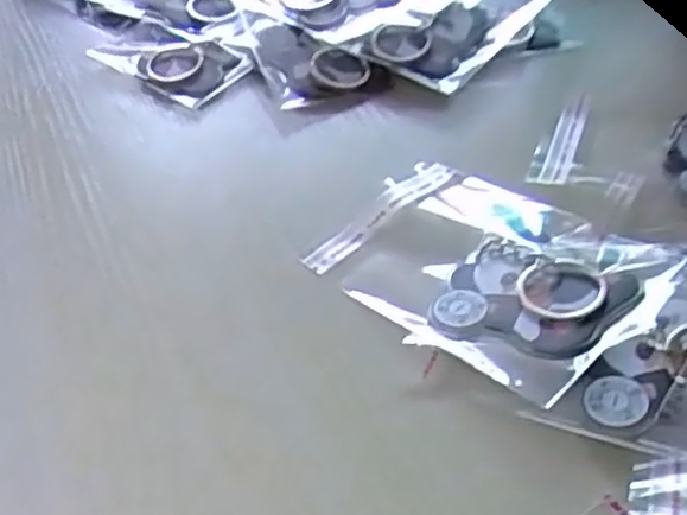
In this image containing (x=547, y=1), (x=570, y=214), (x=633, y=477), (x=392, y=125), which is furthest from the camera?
(x=547, y=1)

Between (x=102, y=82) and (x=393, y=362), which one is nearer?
(x=393, y=362)

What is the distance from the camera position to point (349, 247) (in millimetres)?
282

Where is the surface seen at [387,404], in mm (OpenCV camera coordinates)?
(13, 43, 241)

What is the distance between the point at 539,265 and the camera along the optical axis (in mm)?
258

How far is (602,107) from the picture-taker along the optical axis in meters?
0.344

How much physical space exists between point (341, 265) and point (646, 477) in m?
0.115

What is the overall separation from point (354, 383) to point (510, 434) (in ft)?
0.174

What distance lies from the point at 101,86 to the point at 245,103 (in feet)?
0.242

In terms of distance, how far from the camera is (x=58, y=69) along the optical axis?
0.380m

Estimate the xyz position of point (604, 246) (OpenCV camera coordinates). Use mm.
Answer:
(83, -4, 264)

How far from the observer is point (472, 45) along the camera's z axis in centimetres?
35.7

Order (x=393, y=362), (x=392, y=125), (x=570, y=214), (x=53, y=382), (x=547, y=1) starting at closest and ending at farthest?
(x=393, y=362) → (x=570, y=214) → (x=392, y=125) → (x=547, y=1) → (x=53, y=382)

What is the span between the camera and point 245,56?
0.365 metres

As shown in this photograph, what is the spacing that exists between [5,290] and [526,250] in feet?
0.946

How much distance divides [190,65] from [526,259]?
18.4cm

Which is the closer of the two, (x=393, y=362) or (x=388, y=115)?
(x=393, y=362)

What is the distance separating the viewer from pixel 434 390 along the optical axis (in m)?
0.237

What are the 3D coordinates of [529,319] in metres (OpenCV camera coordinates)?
(0.055, 0.018, 0.243)

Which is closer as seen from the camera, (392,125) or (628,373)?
(628,373)

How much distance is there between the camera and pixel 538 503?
210mm

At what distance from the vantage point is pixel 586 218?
276 millimetres

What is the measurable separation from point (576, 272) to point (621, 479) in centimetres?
7.0
